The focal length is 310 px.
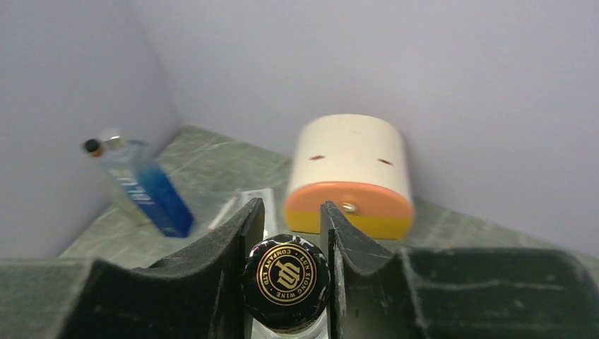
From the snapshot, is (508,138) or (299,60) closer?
(508,138)

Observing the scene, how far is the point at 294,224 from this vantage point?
0.581 meters

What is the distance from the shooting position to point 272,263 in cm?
9.7

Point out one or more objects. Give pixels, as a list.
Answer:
- clear glass wine bottle (286, 279)

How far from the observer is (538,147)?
1.714 feet

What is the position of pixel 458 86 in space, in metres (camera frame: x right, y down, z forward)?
(0.258, -0.137, 0.512)

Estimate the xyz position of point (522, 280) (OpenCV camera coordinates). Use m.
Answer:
(0.023, 0.012, 0.032)

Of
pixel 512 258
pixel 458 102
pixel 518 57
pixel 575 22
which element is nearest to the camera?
pixel 512 258

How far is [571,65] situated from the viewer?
42.0 cm

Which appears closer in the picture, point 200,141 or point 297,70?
point 297,70

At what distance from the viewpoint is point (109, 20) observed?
668 millimetres

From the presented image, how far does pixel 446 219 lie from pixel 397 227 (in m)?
0.234

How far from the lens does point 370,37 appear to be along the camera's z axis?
0.519m

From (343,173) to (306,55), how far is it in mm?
262

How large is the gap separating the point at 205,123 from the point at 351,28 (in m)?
0.568

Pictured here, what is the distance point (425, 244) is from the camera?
26.43 inches

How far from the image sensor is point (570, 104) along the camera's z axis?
45.4 cm

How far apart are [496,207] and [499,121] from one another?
227 millimetres
